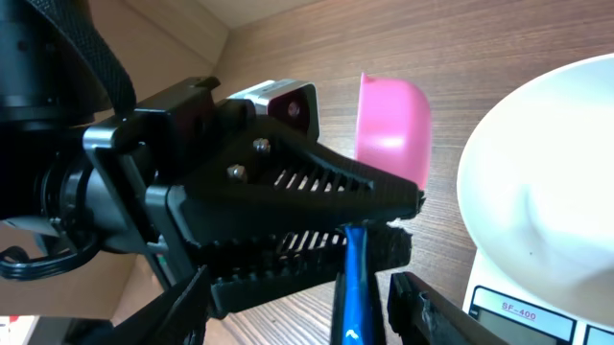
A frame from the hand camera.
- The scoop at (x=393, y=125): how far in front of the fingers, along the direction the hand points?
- 2 inches.
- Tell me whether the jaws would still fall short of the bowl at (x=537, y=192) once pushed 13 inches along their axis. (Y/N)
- N.
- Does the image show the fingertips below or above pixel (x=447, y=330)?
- Above.
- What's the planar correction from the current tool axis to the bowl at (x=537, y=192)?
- Right by 8 inches / down by 2 inches.
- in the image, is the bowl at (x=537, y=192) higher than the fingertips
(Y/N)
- Y.
